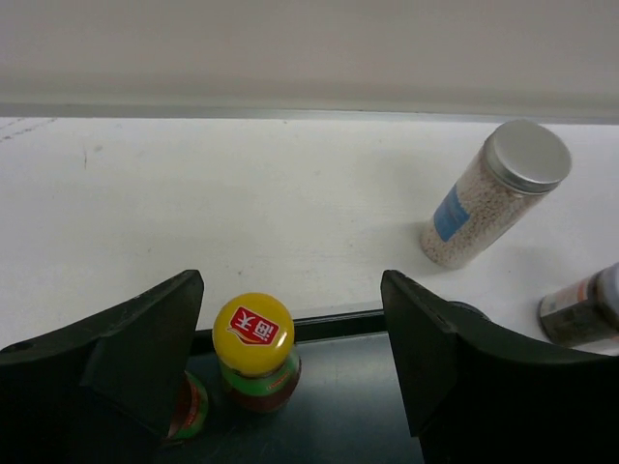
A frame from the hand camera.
From the tips of the fingers, how far is it to the shorter grey-lidded jar at x=523, y=159, in millimeters? 206 millimeters.
From the wrist camera view, how far is the black tray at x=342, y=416 from the fingertips, in millimeters? 213 millimeters.
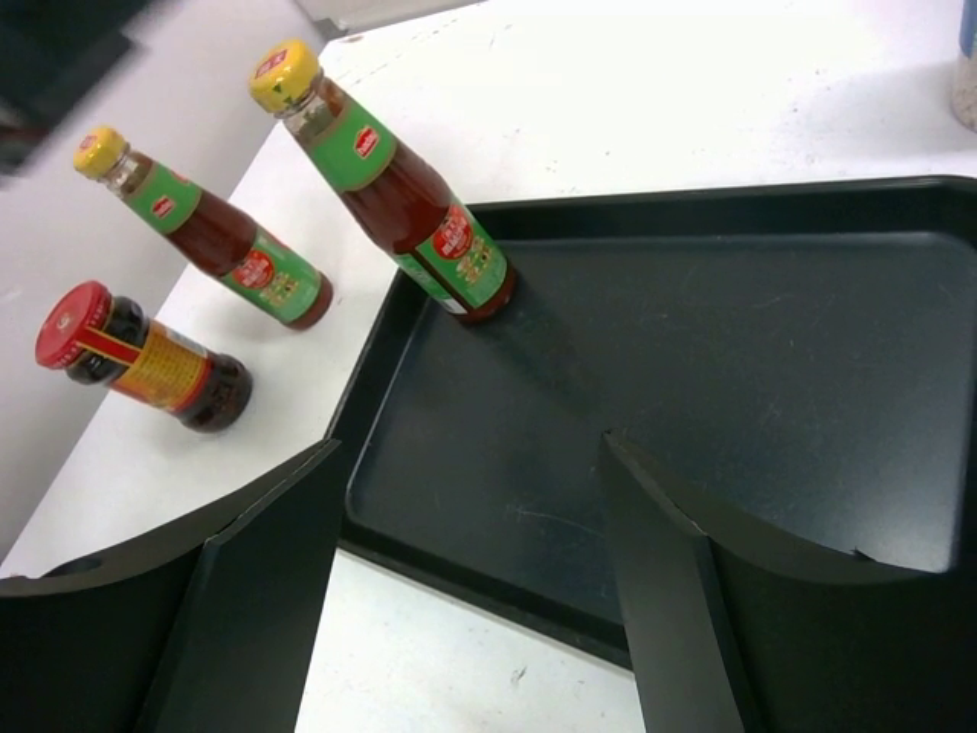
From the tips of the fingers, how far is it to the black tray at x=774, y=336, in millimeters? 206 millimeters.
From the wrist camera view, how far is the red-lidded jar at x=96, y=336 from the fingertips, in millimeters? 352 millimeters.
